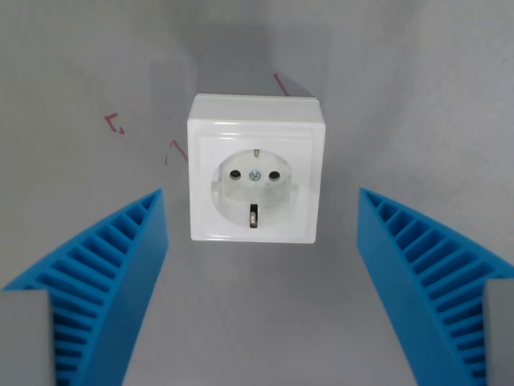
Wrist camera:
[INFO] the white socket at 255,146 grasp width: 5.9 centimeters
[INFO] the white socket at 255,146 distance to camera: 21.3 centimeters
